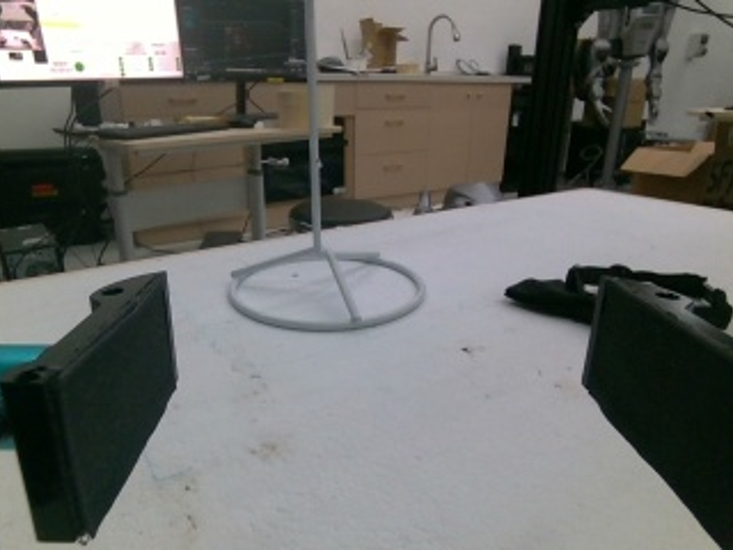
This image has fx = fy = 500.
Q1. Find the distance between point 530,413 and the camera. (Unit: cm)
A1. The depth is 22.3 cm.

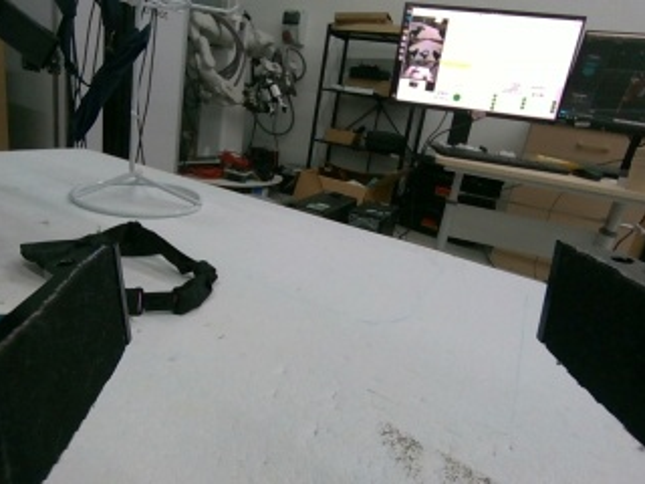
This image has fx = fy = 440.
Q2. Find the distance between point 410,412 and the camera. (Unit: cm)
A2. The depth is 20.9 cm.

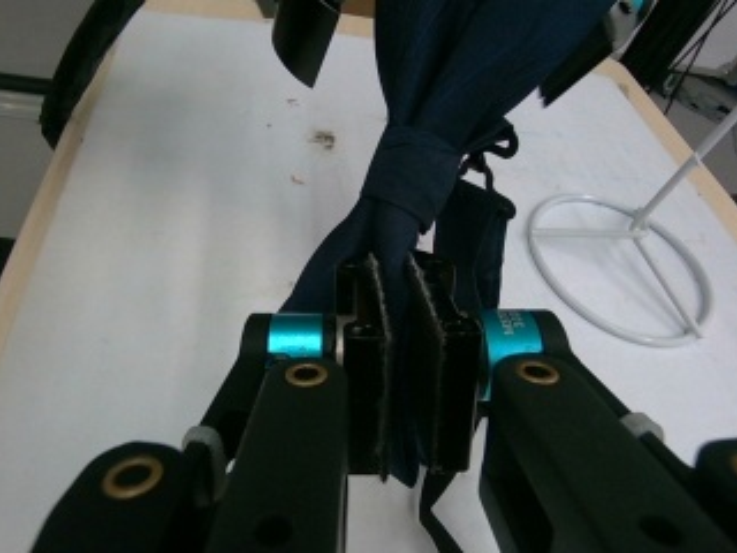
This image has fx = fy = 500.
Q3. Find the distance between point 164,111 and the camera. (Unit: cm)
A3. The depth is 36.2 cm.

